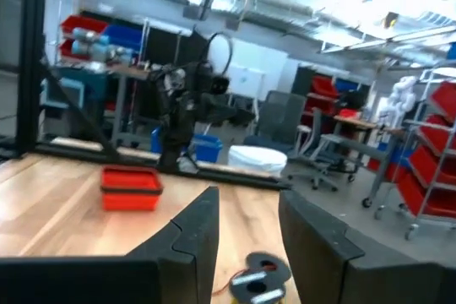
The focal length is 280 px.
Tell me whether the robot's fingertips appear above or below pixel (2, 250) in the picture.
above

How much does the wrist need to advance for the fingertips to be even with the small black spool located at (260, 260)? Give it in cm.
22.8 centimeters

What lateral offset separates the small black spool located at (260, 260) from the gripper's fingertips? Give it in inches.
right 1.6 inches

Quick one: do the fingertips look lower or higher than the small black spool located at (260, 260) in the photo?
higher

